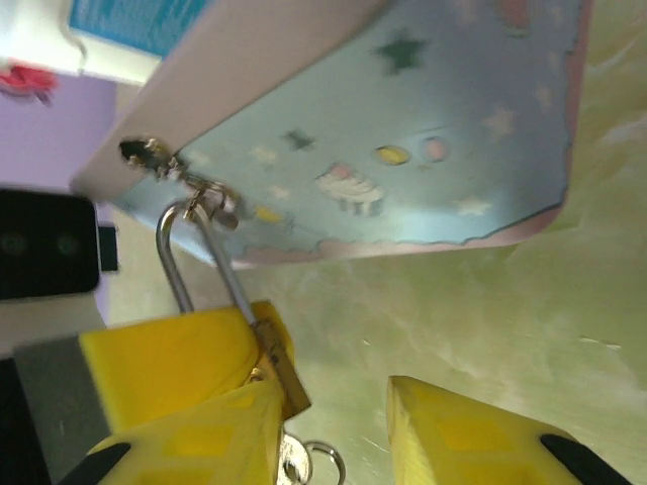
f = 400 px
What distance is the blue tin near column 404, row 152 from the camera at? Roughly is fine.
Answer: about 8 cm
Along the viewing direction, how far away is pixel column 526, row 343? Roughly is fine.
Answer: about 14 cm
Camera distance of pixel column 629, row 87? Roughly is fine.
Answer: about 12 cm
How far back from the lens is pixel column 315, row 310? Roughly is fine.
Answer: about 23 cm
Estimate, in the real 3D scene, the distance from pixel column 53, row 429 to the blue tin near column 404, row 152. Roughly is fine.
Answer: about 11 cm
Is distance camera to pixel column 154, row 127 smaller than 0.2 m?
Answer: yes
